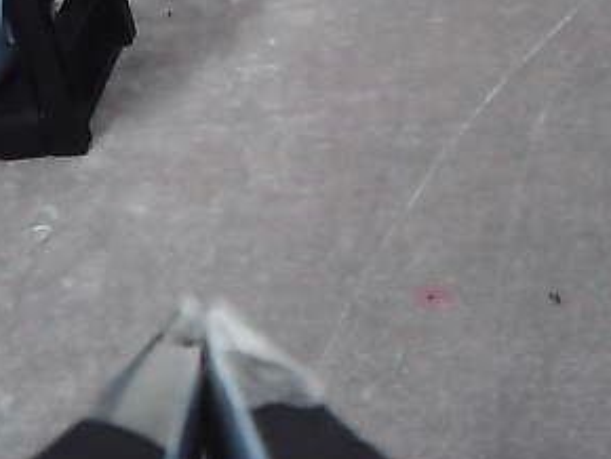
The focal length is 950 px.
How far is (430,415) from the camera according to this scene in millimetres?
273

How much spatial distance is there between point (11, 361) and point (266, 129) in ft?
0.486

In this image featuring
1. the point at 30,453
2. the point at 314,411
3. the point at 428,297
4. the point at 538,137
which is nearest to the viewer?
the point at 314,411

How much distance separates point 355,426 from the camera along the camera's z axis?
273 millimetres

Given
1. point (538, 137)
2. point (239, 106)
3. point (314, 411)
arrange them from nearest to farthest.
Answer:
point (314, 411) < point (538, 137) < point (239, 106)

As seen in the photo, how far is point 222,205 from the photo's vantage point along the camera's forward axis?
1.192 ft

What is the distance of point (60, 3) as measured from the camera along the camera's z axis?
43.7cm

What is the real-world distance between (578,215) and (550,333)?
0.056 metres

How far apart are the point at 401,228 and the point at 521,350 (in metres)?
0.068

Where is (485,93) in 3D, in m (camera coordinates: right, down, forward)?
(0.074, -0.056, 0.397)

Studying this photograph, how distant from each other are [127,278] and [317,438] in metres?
0.250

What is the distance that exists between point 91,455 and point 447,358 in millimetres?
209

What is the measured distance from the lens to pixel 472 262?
0.318 meters

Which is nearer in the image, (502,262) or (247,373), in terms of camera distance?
(247,373)

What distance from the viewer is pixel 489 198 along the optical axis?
0.343 m

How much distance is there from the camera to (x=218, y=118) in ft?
1.365

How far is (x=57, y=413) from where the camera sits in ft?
0.956

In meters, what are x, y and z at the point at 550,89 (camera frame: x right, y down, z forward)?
(0.098, -0.057, 0.391)

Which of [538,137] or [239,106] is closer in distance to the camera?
[538,137]

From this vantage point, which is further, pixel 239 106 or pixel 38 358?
pixel 239 106

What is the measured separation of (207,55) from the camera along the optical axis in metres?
0.464

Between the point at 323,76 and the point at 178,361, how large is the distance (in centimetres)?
33.1

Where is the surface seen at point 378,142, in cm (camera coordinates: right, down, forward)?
(2.9, -3.5, 38.2)
